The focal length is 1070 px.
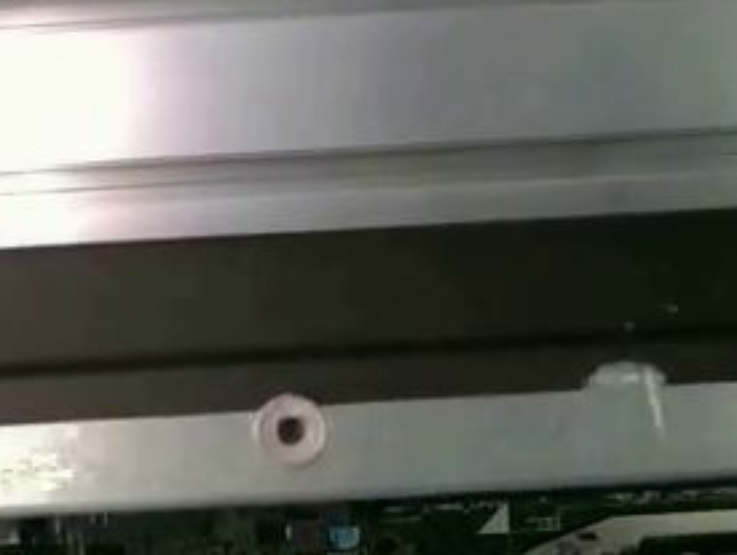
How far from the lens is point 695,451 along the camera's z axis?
73 millimetres

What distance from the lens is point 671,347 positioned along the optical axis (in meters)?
0.07

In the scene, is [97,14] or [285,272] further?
[97,14]

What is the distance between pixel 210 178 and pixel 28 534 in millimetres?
86

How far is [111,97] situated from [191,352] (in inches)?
7.11

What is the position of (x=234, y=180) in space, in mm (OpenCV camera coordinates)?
(-30, -22, 244)

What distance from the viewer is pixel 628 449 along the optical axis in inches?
2.87

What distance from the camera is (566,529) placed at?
0.735 feet

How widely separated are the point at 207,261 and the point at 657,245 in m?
0.03

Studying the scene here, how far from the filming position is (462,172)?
0.24 m

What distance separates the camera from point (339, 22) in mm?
242

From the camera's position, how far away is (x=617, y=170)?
9.66 inches

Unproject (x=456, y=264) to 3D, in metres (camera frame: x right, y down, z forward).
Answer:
(0.006, -0.001, 0.072)

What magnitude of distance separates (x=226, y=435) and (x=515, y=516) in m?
0.16

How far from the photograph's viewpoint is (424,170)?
0.803 feet

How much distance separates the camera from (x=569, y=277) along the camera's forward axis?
2.80 inches

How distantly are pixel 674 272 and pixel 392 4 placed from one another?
0.18m

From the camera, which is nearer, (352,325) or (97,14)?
(352,325)

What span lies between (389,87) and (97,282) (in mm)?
179

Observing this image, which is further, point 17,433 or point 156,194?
point 156,194

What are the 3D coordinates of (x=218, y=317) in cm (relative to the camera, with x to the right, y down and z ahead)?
(-1.0, 0.3, 7.2)
